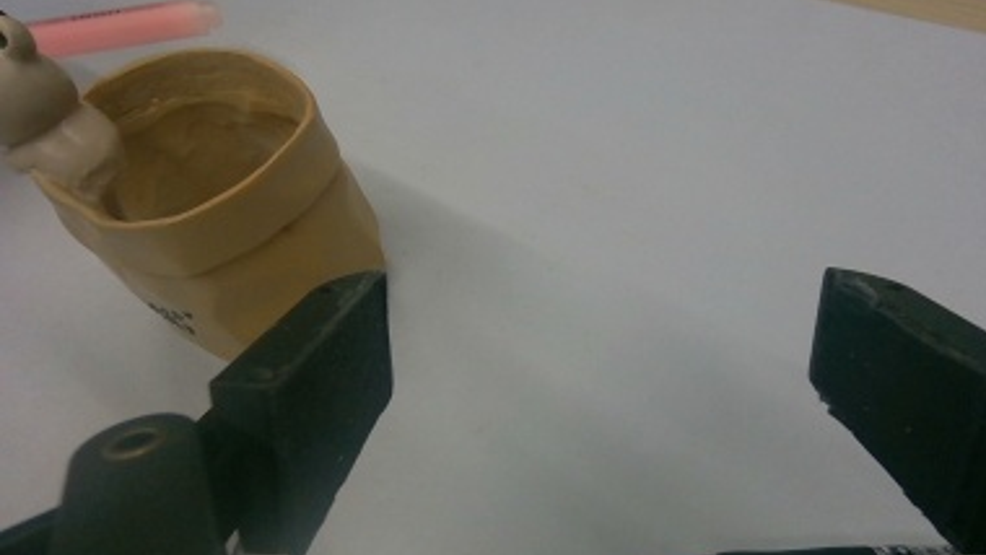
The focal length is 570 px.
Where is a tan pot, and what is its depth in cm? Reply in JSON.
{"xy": [234, 221], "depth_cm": 13.5}
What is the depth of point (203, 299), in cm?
14.9
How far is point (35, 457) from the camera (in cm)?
17.5
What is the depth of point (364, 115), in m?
0.274
